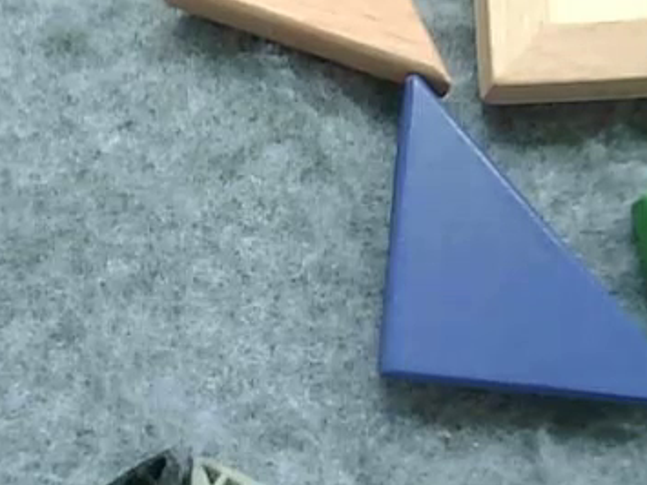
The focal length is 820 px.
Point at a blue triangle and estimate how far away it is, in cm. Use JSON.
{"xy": [494, 309], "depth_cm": 12.2}
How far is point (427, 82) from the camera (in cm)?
12.8
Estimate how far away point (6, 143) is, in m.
0.138
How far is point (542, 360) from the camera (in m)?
0.121
